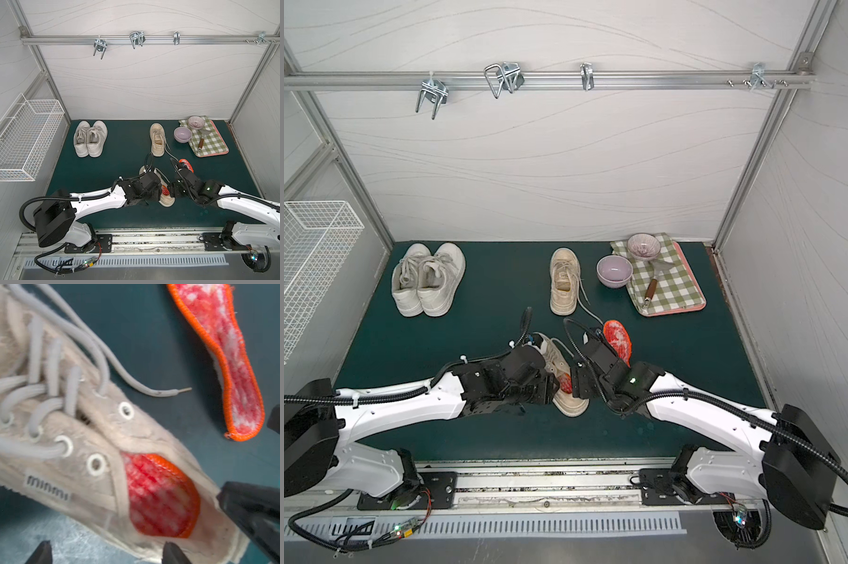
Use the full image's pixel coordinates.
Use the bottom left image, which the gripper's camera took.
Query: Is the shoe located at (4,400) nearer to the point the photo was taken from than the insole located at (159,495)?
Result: yes
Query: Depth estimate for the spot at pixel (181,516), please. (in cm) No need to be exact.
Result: 12 centimeters
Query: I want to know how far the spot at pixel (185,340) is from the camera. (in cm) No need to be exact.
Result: 22 centimeters
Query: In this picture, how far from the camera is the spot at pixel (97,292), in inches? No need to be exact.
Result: 7 inches
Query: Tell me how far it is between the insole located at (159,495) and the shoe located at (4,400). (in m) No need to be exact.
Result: 0.09 meters
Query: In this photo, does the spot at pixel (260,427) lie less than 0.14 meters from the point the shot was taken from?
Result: no
